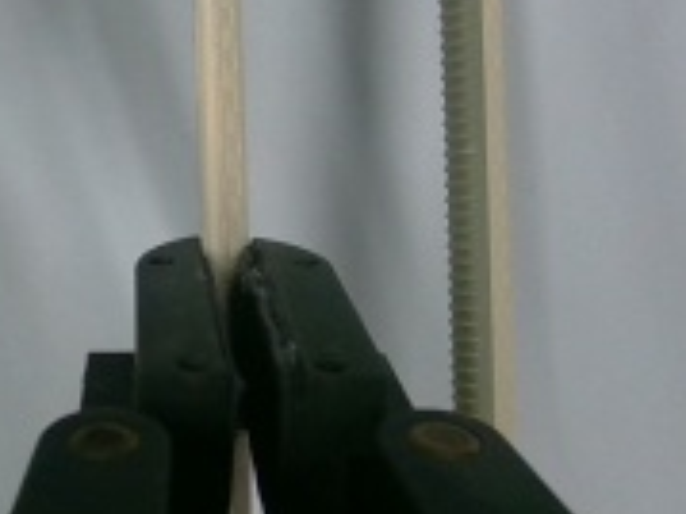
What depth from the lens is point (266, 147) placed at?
6.81 inches

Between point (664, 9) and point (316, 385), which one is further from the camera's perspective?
point (664, 9)

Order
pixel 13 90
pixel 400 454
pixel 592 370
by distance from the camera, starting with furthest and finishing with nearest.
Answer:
pixel 592 370, pixel 13 90, pixel 400 454

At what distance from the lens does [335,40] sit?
171mm

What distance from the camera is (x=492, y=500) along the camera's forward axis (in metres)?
0.066

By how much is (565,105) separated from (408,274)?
4.5 centimetres

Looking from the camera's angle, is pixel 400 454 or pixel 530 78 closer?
pixel 400 454

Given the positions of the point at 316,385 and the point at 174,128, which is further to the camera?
the point at 174,128

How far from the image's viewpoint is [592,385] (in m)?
0.188

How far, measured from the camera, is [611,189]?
182 mm

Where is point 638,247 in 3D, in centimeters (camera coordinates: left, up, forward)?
(-5.7, 0.2, 18.4)

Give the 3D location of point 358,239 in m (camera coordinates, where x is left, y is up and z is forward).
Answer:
(-0.002, 0.004, 0.178)

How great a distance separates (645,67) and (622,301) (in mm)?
46

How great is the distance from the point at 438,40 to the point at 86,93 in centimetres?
7.2

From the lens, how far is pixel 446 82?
0.171 metres

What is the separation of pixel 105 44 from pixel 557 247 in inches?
3.98

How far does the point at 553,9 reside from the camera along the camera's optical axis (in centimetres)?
17.5

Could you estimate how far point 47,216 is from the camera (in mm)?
170

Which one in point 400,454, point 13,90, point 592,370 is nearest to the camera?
point 400,454

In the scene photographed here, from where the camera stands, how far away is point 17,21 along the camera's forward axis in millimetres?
163

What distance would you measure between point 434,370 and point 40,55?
4.17 inches

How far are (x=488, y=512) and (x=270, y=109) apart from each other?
0.396 feet

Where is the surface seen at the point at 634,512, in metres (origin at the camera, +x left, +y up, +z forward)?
(-0.060, -0.054, 0.193)
